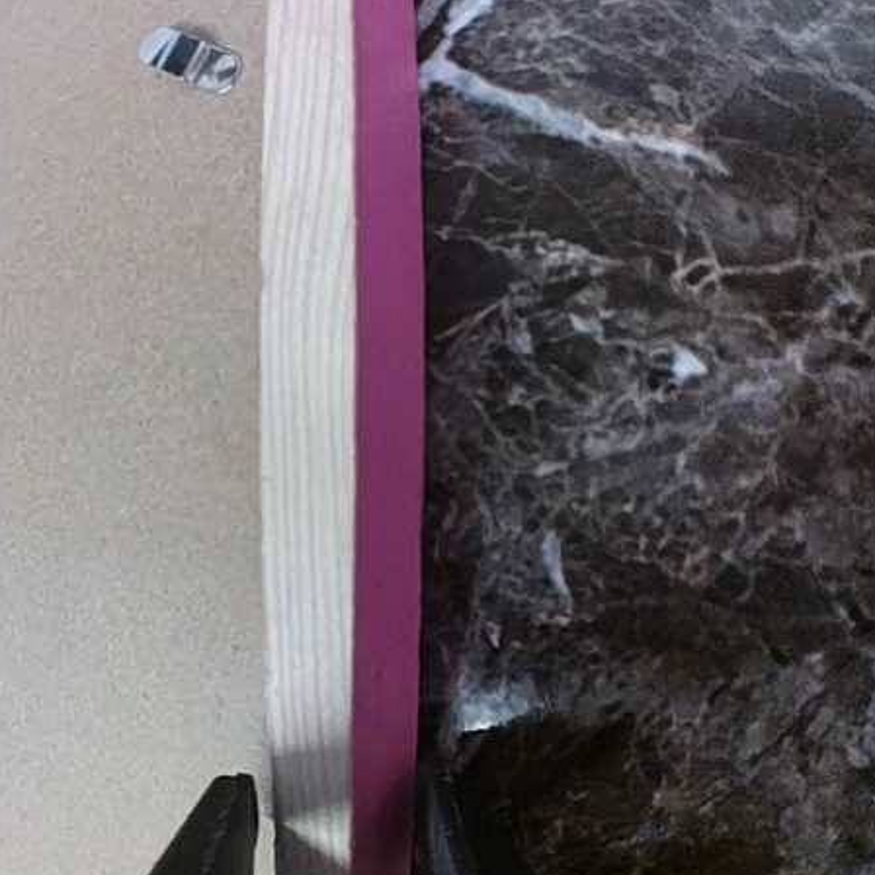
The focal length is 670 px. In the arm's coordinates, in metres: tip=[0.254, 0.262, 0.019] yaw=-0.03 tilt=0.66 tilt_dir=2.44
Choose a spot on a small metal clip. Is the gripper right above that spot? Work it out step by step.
Small metal clip: pixel (170, 51)
Going straight down, the gripper lands at: (340, 803)
Error right in the image ≈ -0.036 m
Error up in the image ≈ 0.128 m
Image right, in the arm's axes = (cos(yaw), sin(yaw)) = (cos(-0.03), sin(-0.03)) = (1.000, -0.030)
Image up, in the arm's axes = (-sin(yaw), cos(yaw)) = (0.030, 1.000)
Move = error right · image right + error up · image up = -0.036 · (1.000, -0.030) + 0.128 · (0.030, 1.000) = (-0.032, 0.129) m
New position = tip + move = (0.254, 0.262) + (-0.032, 0.129) = (0.222, 0.391) m
Length of the move = √((-0.032)² + 0.129²) = 0.133 m
Lined up (within 0.02 m)? 0.133 ≥ 0.02, so no
